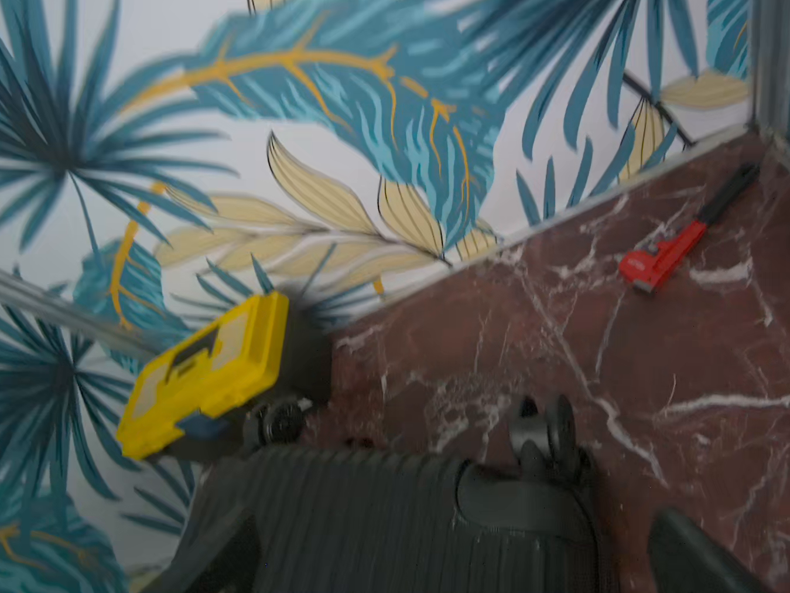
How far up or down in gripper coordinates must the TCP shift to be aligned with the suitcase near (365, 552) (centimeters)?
Move 19.3 cm down.
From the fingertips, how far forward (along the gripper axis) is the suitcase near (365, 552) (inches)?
Still 4.6 in.
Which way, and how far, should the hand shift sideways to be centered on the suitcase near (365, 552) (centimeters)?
6.5 cm left, more or less.
